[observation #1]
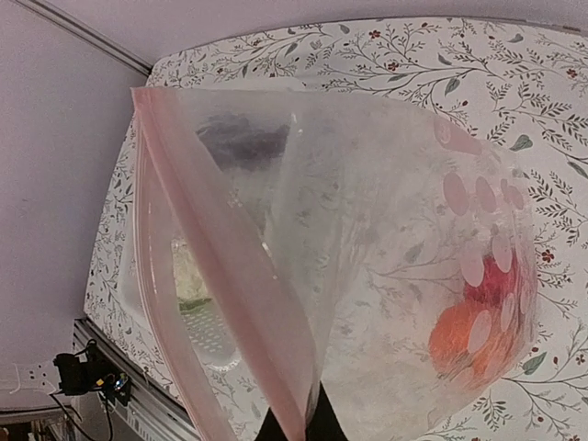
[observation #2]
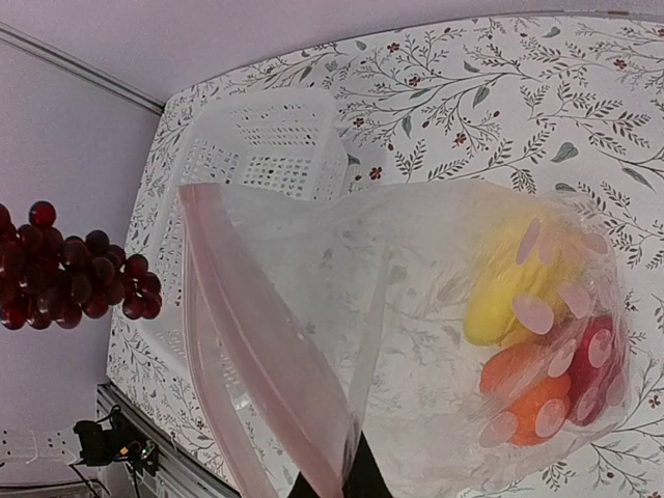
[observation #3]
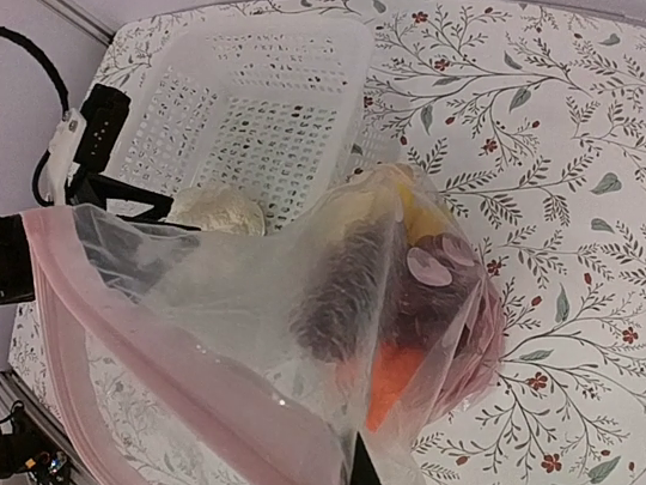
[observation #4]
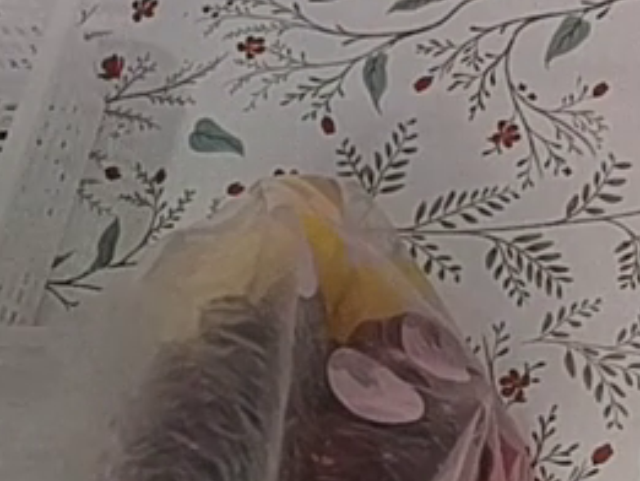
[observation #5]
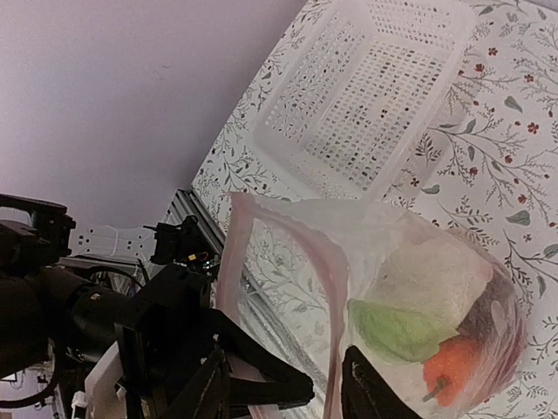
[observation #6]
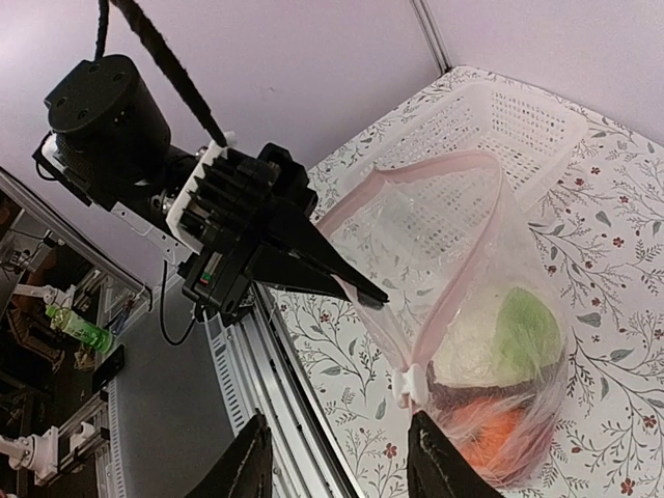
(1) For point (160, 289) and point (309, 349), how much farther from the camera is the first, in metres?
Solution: 0.323m
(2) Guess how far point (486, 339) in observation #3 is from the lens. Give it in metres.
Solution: 0.288m
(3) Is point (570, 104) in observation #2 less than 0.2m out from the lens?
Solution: no
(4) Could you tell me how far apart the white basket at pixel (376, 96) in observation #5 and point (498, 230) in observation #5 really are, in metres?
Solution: 0.290m
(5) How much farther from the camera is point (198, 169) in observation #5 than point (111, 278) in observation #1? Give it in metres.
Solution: 0.219m
